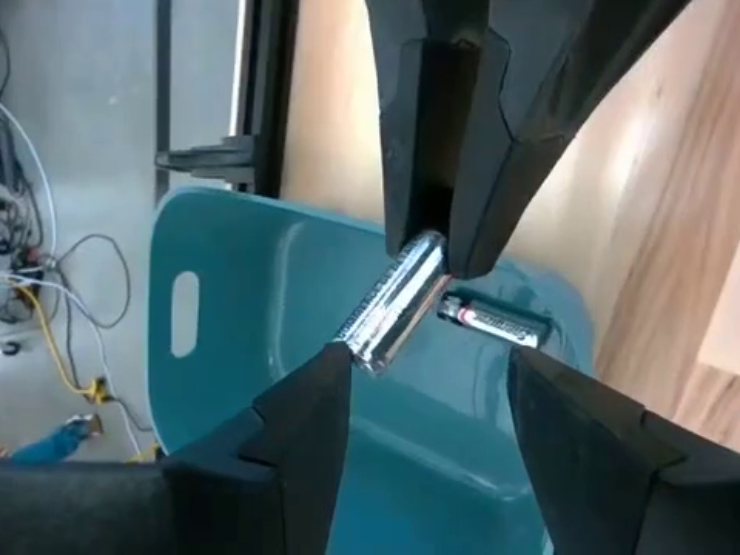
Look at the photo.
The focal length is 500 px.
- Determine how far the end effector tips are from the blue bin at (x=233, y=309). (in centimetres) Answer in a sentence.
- From the end effector fingertips to the blue bin at (x=233, y=309) it is 20.0 cm.
